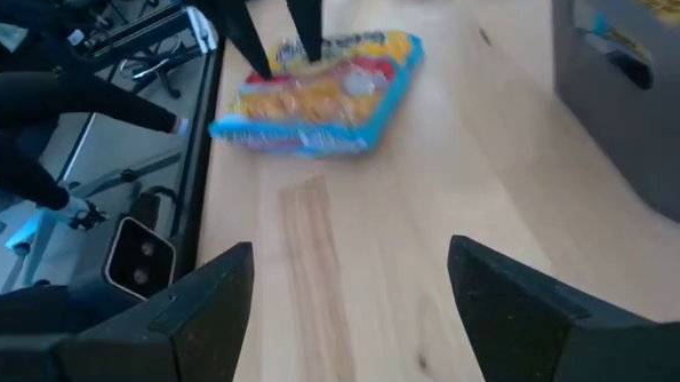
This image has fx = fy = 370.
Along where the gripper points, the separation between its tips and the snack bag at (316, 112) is 15.1 cm.
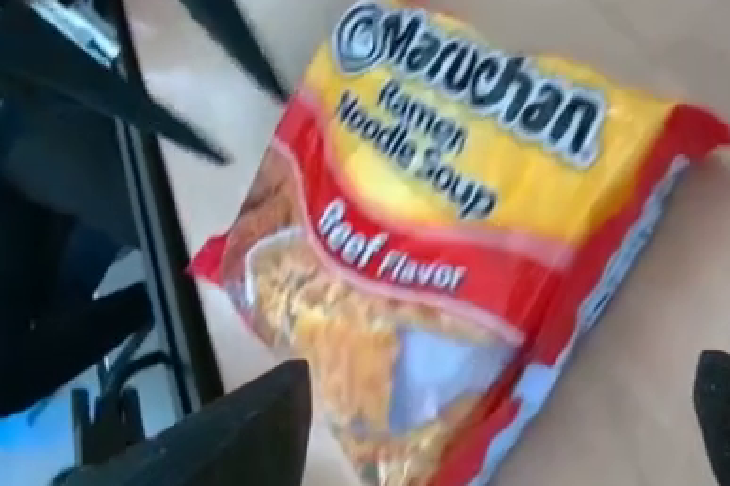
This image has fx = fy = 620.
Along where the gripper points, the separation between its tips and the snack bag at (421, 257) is 3.9 cm.
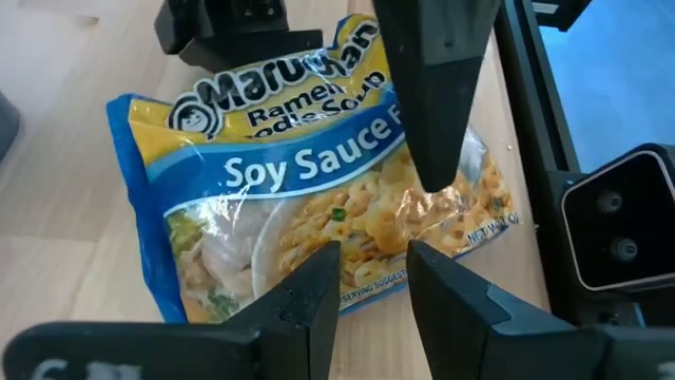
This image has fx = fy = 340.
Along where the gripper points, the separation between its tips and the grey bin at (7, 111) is 6.1 cm.
